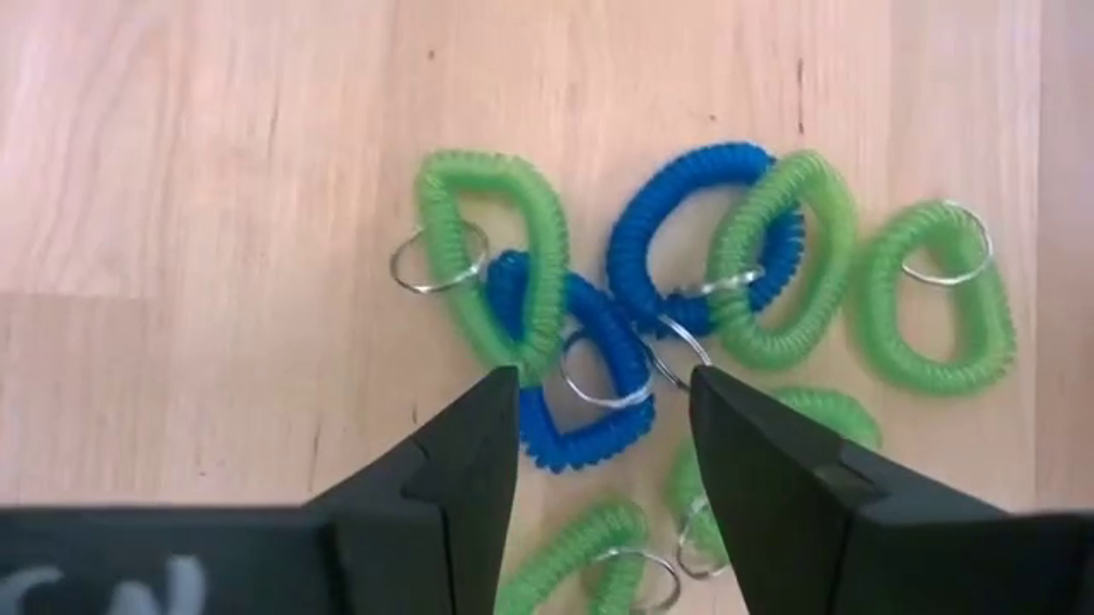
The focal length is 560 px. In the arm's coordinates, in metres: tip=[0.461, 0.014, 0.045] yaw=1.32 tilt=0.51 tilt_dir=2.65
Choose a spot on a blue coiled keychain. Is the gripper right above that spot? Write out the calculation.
Blue coiled keychain: at (575, 450)
Spot straight below the gripper: (571, 399)
Error right in the image ≈ 0.000 m
Error up in the image ≈ -0.012 m
Image right, in the arm's axes = (cos(yaw), sin(yaw)) = (cos(1.32), sin(1.32)) = (0.248, 0.969)
Image up, in the arm's axes = (-sin(yaw), cos(yaw)) = (-0.969, 0.248)
Move = error right * image right + error up * image up = 0.000 * (0.248, 0.969) + (-0.012) * (-0.969, 0.248) = (0.012, -0.003) m
Goal = tip + move = (0.461, 0.014) + (0.012, -0.003) = (0.473, 0.011) m
Length of the move = sqrt(0.012^2 + (-0.003)^2) = 0.012 m
Lined up (within 0.02 m)? 0.012 < 0.02, so yes
